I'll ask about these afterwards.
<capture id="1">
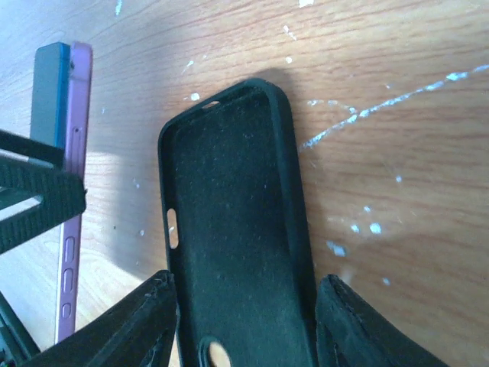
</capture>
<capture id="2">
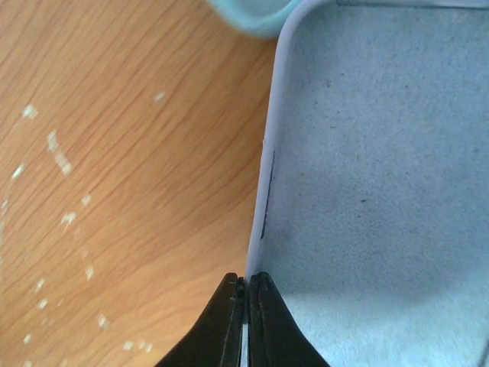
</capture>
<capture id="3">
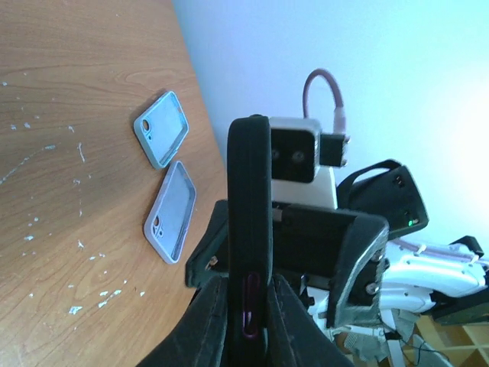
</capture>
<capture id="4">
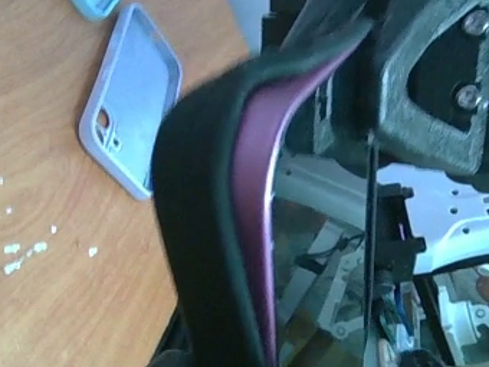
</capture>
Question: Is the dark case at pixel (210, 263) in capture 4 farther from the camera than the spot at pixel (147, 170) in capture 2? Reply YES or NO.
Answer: NO

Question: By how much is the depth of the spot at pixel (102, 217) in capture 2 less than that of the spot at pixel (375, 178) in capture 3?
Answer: 14.1cm

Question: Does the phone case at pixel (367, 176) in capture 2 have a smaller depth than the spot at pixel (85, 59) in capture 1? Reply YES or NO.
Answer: YES

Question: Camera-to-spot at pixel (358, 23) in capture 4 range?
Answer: 11.4cm

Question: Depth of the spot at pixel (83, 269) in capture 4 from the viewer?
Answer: 32.7cm

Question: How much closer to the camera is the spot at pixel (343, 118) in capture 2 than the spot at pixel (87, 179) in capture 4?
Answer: 26.3cm

